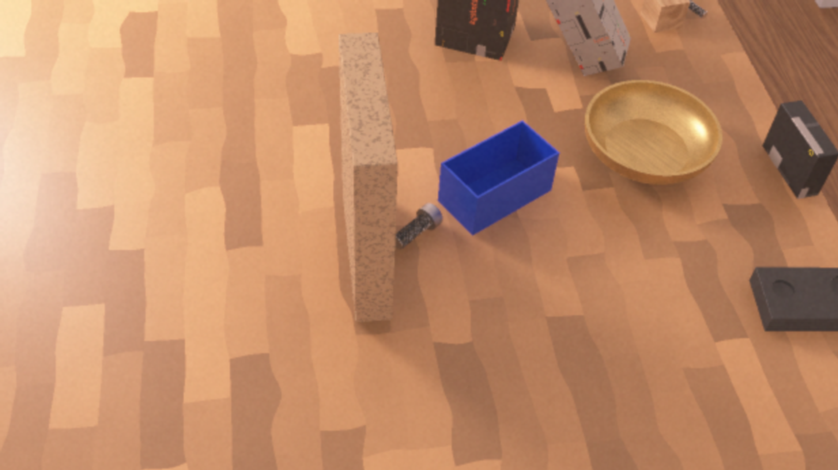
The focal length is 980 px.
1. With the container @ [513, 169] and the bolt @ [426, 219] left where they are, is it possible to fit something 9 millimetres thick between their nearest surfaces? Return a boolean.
True
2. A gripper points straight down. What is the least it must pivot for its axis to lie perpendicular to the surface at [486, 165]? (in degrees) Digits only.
90
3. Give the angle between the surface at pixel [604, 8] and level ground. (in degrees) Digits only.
57
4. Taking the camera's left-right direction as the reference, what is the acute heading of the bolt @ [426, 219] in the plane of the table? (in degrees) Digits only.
47
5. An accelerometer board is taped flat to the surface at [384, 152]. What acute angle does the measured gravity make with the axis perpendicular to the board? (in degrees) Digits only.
0
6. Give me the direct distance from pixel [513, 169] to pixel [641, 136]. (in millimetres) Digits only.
148
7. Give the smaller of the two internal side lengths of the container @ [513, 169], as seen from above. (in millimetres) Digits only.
52
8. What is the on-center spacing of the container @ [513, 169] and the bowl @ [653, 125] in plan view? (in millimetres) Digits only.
178
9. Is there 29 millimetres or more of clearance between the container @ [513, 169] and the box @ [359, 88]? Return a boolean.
True
